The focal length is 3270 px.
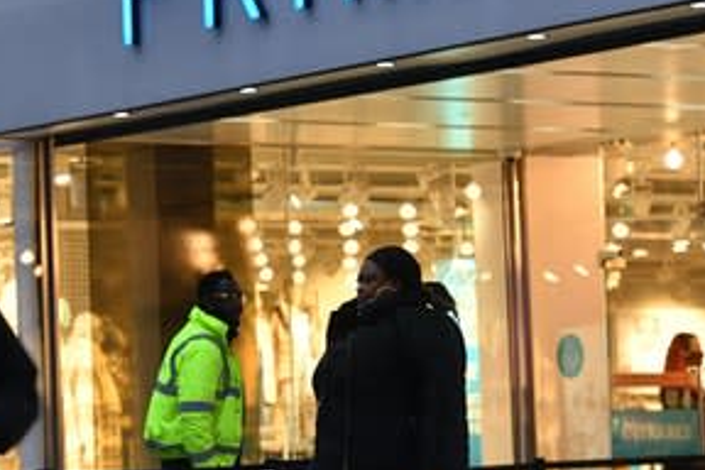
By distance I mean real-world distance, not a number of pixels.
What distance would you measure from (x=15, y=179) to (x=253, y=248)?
5.64ft

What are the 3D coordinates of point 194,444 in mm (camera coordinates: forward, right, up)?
(15880, -768, -1018)

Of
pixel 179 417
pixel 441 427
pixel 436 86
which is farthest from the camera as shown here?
pixel 436 86

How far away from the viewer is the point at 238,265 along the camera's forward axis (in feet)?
74.2

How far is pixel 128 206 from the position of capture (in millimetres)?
22250

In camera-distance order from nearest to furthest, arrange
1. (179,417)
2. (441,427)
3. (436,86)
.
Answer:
(441,427) → (179,417) → (436,86)

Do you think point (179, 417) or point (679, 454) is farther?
point (679, 454)

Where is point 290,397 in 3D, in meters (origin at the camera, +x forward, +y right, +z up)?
(22.88, -0.44, -1.14)

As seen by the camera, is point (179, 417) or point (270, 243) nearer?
point (179, 417)

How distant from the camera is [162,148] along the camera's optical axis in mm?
22214

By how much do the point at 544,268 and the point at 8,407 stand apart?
16312mm

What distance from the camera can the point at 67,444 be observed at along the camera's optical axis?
22309 millimetres

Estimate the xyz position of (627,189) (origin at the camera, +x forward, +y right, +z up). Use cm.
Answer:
(2310, 193, 32)

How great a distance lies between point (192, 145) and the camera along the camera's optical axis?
22270 millimetres

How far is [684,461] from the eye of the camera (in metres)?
20.9

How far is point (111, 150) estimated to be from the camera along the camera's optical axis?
22.1 m

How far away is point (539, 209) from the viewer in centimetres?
2301

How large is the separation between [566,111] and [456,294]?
7.62 ft

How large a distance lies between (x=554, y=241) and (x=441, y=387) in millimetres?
10785

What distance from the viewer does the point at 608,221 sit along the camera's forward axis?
23061 millimetres

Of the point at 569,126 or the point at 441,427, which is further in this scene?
the point at 569,126

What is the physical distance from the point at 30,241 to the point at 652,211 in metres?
4.41

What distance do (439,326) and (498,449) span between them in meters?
10.7
